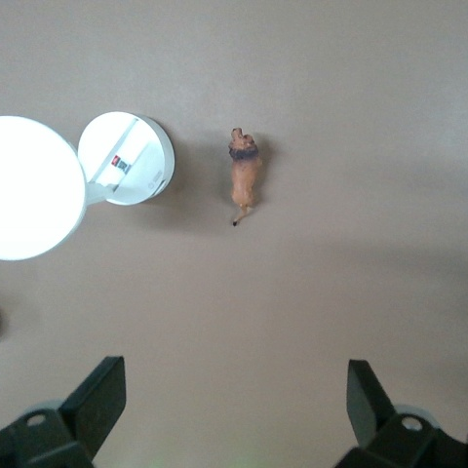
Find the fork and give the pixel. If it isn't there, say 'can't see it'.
can't see it
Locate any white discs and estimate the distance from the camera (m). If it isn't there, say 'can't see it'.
x=126, y=159, 0.48 m
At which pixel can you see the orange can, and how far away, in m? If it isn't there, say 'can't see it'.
can't see it
